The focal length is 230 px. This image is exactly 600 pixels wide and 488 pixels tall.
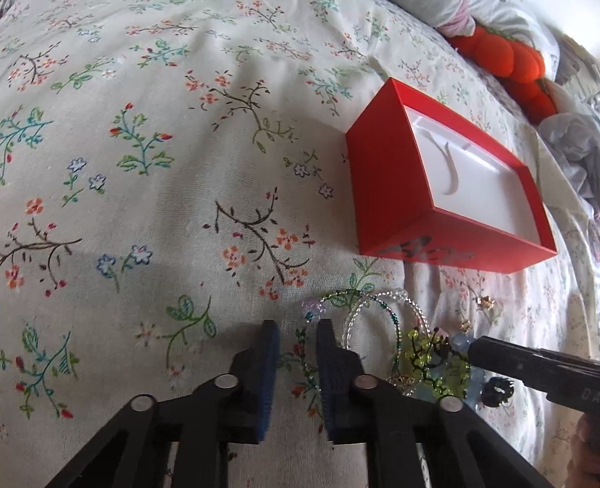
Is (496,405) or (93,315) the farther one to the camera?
(496,405)

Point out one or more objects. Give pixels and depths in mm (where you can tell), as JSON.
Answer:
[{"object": "thin green-and-red beaded bracelet", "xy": [302, 349]}, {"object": "orange plush toy", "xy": [503, 53]}, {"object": "open red box", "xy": [390, 180], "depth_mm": 131}]

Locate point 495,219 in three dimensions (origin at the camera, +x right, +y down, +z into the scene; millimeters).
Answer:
(140, -24, 162)

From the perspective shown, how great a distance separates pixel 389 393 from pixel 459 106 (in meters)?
0.442

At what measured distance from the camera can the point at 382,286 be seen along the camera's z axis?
0.492ft

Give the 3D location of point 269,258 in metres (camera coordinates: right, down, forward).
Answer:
(-0.014, 0.003, 0.126)

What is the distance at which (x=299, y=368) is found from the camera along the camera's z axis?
0.116 meters

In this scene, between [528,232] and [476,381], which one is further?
[528,232]

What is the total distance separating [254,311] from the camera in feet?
0.377

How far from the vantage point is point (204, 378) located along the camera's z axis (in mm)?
97

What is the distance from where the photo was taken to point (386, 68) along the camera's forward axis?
0.908 ft

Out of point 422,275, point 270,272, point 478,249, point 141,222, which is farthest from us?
point 422,275

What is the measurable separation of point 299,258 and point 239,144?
68 millimetres

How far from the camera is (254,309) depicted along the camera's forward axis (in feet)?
0.378

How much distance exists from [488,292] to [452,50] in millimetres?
550

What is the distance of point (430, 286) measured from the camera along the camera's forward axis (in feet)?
0.543

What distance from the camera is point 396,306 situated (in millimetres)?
150

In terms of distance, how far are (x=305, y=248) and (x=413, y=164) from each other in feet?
0.216
